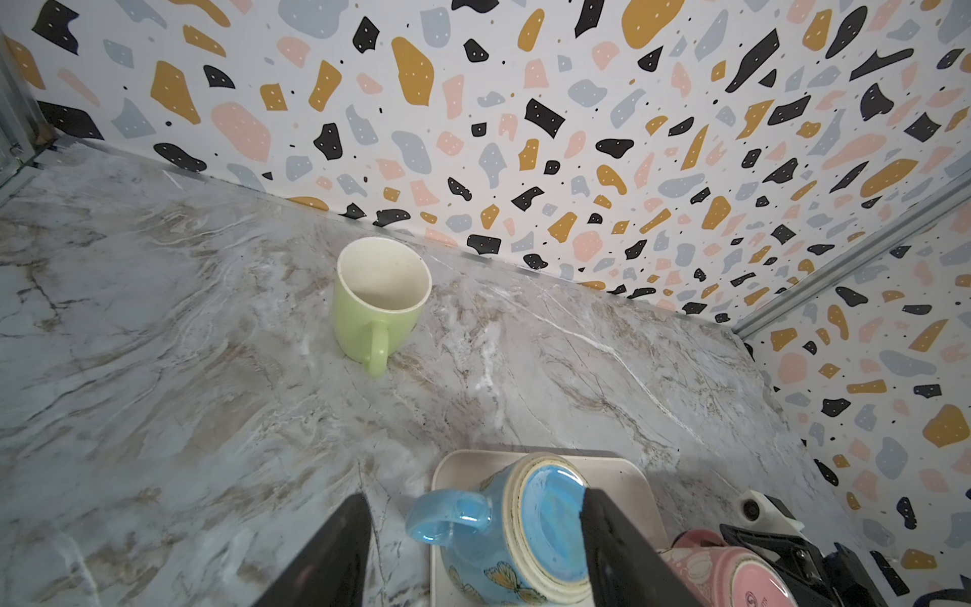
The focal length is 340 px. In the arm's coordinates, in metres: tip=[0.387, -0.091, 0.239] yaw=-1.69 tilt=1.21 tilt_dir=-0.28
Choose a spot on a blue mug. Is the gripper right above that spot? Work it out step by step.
Blue mug: at (507, 534)
Where the gripper would land: (352, 593)
Error right in the image ≈ 0.072 m
Error up in the image ≈ 0.021 m
Image right, in the arm's axes = (cos(yaw), sin(yaw)) = (cos(-1.69), sin(-1.69)) = (-0.119, -0.993)
Image up, in the arm's axes = (-sin(yaw), cos(yaw)) = (0.993, -0.119)
Move = error right * image right + error up * image up = 0.072 * (-0.119, -0.993) + 0.021 * (0.993, -0.119) = (0.012, -0.074) m
New position = tip + move = (0.387, -0.091) + (0.012, -0.074) = (0.399, -0.165) m
Length of the move = sqrt(0.012^2 + (-0.074)^2) = 0.075 m
Lined up (within 0.02 m)? 0.075 >= 0.02, so no
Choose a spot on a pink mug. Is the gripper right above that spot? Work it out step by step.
Pink mug: at (726, 574)
Where the gripper would land: (352, 593)
Error right in the image ≈ 0.215 m
Error up in the image ≈ 0.004 m
Image right, in the arm's axes = (cos(yaw), sin(yaw)) = (cos(-1.69), sin(-1.69)) = (-0.119, -0.993)
Image up, in the arm's axes = (-sin(yaw), cos(yaw)) = (0.993, -0.119)
Move = error right * image right + error up * image up = 0.215 * (-0.119, -0.993) + 0.004 * (0.993, -0.119) = (-0.022, -0.214) m
New position = tip + move = (0.387, -0.091) + (-0.022, -0.214) = (0.365, -0.305) m
Length of the move = sqrt((-0.022)^2 + (-0.214)^2) = 0.215 m
Lined up (within 0.02 m)? 0.215 >= 0.02, so no
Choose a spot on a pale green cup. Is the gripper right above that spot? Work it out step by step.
Pale green cup: at (382, 287)
Where the gripper would land: (352, 593)
Error right in the image ≈ -0.031 m, ignoring height (the point only appears right of the landing spot because of the viewpoint)
Error up in the image ≈ 0.233 m
Image right, in the arm's axes = (cos(yaw), sin(yaw)) = (cos(-1.69), sin(-1.69)) = (-0.119, -0.993)
Image up, in the arm's axes = (-sin(yaw), cos(yaw)) = (0.993, -0.119)
Move = error right * image right + error up * image up = -0.031 * (-0.119, -0.993) + 0.233 * (0.993, -0.119) = (0.235, 0.003) m
New position = tip + move = (0.387, -0.091) + (0.235, 0.003) = (0.622, -0.088) m
Length of the move = sqrt(0.235^2 + 0.003^2) = 0.235 m
Lined up (within 0.02 m)? 0.235 >= 0.02, so no
